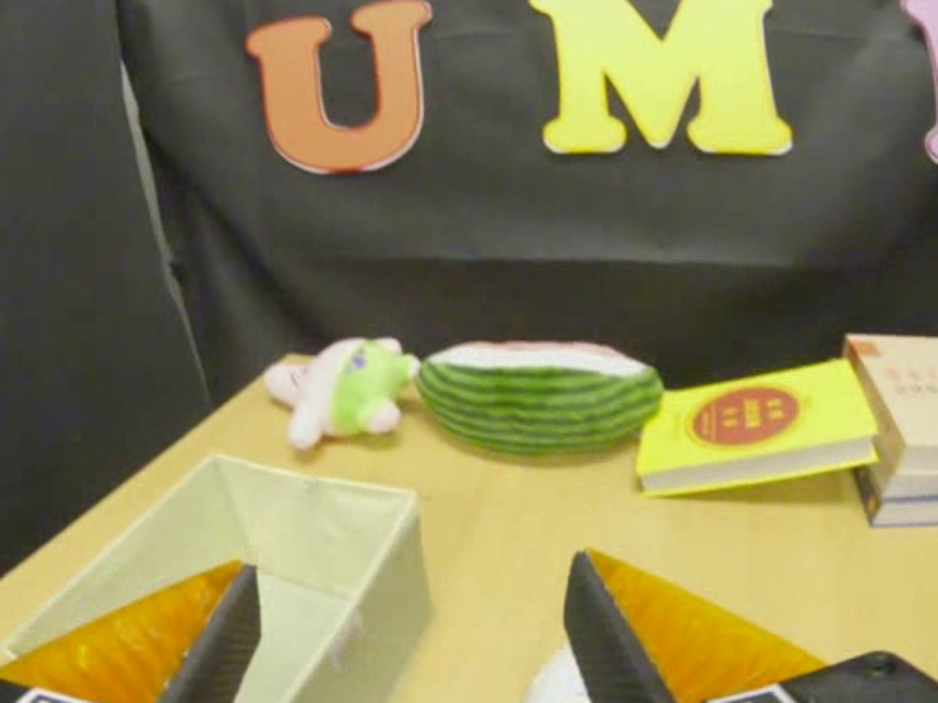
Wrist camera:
The 3D distance between the small pink-and-green plush toy at [341, 385] and the box at [348, 665] comes to 450 mm.
The maximum extent of the striped green watermelon cushion is roughly 287 mm.
Relative to the camera, the yellow book sits at a depth of 578 mm.
In this photo, of the round wooden table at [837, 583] and the small pink-and-green plush toy, the more distant one is the small pink-and-green plush toy.
